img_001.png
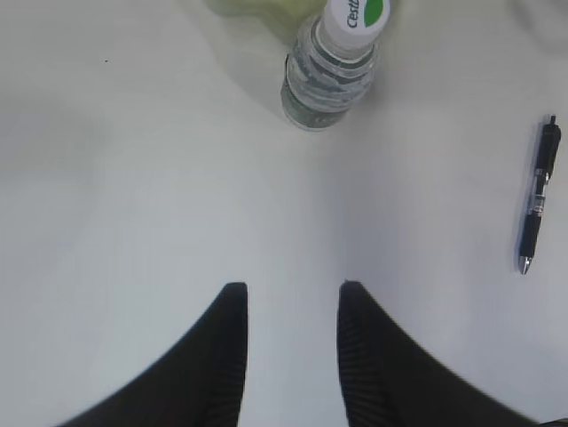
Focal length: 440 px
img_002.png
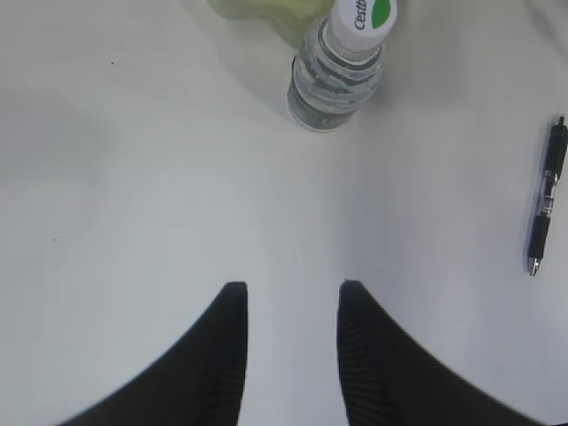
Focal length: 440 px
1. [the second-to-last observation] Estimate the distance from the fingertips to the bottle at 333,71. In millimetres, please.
184 mm.
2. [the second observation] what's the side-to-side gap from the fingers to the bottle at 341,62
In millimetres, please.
Right 29 mm.
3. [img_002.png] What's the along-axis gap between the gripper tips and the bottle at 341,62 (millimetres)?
167 mm.
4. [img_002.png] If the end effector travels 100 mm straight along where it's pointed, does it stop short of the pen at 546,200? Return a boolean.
True
